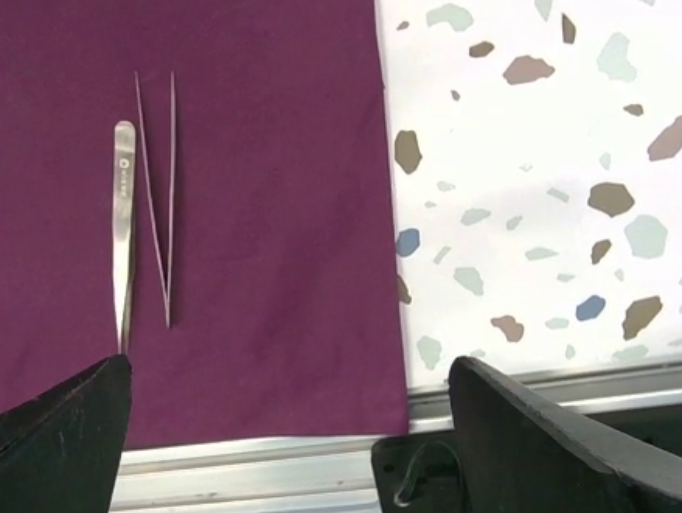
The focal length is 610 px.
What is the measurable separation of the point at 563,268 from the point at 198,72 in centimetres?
20.0

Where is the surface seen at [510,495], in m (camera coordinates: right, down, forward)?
(0.030, 0.042, 0.107)

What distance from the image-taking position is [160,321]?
0.330 meters

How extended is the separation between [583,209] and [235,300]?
0.179m

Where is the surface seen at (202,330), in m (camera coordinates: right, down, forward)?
(-0.076, 0.041, 0.331)

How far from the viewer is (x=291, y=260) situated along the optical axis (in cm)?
31.4

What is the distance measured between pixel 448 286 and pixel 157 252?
15.1 centimetres

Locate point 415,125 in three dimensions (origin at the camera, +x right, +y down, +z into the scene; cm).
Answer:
(3.4, -6.0, 29.0)

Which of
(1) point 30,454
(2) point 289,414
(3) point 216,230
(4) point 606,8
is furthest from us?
(2) point 289,414

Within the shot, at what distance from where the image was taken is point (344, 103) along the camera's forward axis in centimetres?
28.5

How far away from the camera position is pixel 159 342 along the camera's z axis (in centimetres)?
33.5

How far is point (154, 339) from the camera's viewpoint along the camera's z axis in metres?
0.335

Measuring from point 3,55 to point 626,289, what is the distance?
324mm

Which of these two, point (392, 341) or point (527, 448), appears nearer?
point (527, 448)

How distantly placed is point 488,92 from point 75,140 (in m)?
0.197

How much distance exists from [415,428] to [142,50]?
9.67 inches

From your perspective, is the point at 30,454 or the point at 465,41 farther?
the point at 465,41

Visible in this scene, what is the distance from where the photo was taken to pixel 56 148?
29.7 centimetres

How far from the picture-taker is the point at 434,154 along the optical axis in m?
0.295

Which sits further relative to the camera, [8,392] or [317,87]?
[8,392]

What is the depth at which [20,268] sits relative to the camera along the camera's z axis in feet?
1.058

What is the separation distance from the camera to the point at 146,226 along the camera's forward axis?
309 mm

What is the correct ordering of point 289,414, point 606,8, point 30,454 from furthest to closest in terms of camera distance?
point 289,414 → point 606,8 → point 30,454
